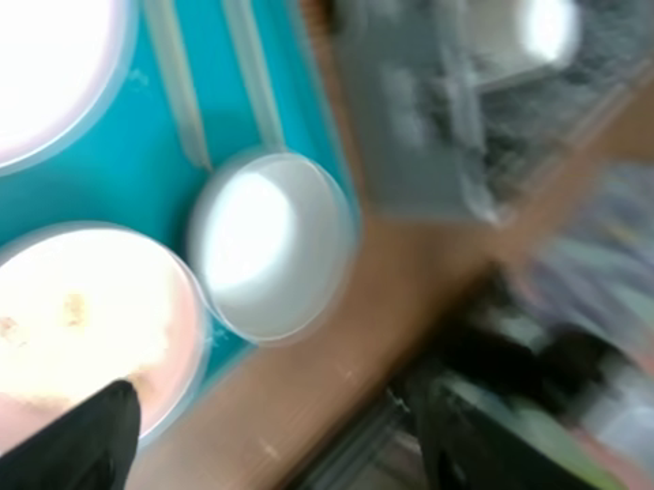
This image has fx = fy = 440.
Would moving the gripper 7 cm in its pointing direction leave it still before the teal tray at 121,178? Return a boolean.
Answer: true
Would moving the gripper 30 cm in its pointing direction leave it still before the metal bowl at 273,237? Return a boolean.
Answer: false
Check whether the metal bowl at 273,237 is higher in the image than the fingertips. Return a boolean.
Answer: true
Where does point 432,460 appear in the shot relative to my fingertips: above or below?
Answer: below
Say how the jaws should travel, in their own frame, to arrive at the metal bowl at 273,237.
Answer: 0.7 cm to the left, then 6.7 cm down, then 23.0 cm forward
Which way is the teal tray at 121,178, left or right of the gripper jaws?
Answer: left
